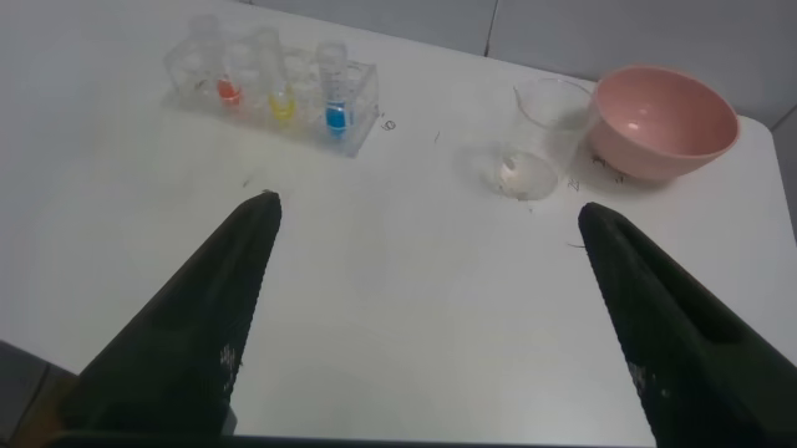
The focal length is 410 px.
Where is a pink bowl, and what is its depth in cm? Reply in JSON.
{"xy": [665, 128], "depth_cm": 48.5}
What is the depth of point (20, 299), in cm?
37.8
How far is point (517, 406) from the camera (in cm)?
33.4
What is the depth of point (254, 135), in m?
0.497
